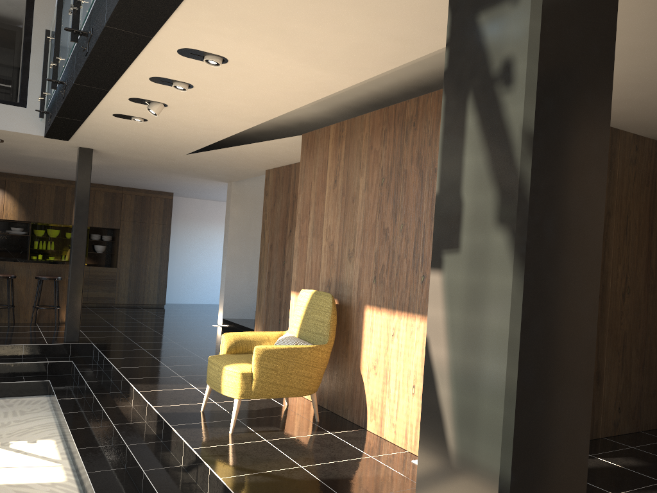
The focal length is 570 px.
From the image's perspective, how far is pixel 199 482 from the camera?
3.79m

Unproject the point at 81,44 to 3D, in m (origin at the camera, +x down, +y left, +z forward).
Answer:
(-1.60, 1.88, 4.34)

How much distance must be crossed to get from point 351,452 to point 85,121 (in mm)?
4518

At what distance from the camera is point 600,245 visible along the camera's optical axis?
2.67 feet

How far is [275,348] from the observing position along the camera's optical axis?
4494 millimetres

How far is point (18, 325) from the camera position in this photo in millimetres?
8979

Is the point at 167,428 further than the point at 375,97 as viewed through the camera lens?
No

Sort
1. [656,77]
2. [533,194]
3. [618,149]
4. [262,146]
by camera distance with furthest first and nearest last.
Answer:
[262,146] > [618,149] > [656,77] > [533,194]

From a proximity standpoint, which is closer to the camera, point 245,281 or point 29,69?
point 29,69

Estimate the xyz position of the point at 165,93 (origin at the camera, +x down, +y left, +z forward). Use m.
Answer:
(-1.36, 1.38, 4.82)

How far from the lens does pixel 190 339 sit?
8.77 metres

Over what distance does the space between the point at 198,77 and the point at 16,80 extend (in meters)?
25.7

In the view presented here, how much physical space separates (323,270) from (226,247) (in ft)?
17.9

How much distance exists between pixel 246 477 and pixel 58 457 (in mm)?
2500

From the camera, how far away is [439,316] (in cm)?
85

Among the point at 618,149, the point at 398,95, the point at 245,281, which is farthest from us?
the point at 245,281

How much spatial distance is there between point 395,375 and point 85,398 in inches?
151

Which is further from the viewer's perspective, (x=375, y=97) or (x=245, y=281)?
(x=245, y=281)

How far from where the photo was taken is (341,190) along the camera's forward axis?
17.3 feet

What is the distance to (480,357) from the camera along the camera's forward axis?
2.54ft

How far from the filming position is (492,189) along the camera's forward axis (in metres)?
0.78

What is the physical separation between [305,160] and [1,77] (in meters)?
26.2

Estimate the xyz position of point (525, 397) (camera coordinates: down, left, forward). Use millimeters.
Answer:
(187, -256, 742)
